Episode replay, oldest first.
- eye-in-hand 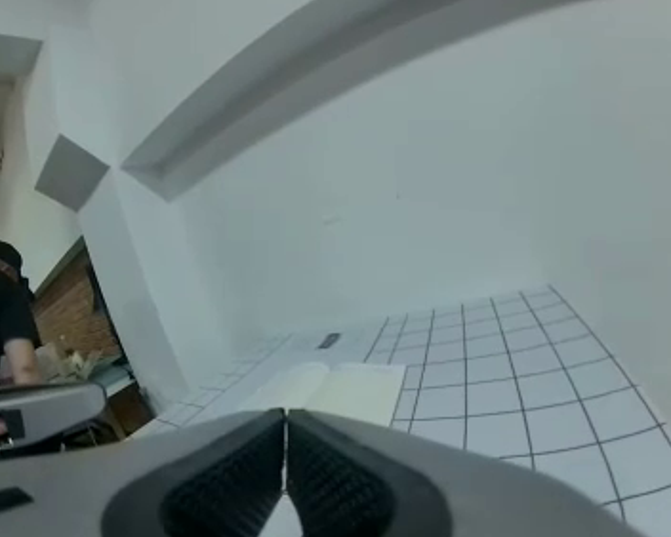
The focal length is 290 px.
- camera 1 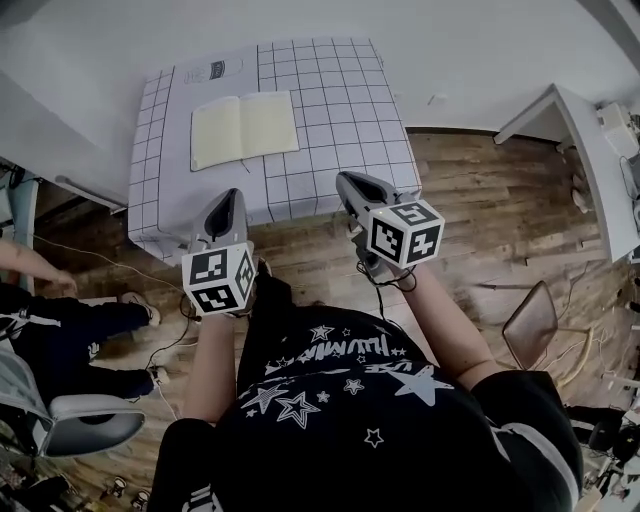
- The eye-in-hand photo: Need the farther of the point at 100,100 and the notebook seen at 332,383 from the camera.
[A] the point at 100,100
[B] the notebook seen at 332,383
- [A]
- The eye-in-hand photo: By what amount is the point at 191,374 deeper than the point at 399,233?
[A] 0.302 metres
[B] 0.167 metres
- [B]
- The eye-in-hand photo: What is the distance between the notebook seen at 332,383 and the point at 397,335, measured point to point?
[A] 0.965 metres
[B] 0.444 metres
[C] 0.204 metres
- [C]
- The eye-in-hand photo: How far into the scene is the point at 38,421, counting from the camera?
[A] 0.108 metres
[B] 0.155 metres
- [A]
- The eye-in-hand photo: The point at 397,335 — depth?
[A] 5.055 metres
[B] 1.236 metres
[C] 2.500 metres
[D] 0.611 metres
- [D]
